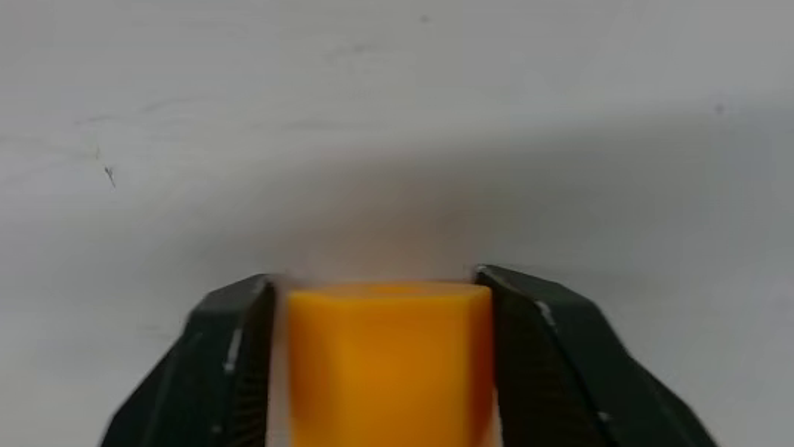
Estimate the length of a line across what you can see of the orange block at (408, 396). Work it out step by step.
Real span ~ 3.2 cm
Endpoints: (288, 401), (495, 394)
Span in pixels = sqrt((495 - 288)**2 + (401 - 394)**2) = 207 px
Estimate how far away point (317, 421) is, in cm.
8.6
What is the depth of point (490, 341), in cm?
8.6
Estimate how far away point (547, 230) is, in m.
0.096
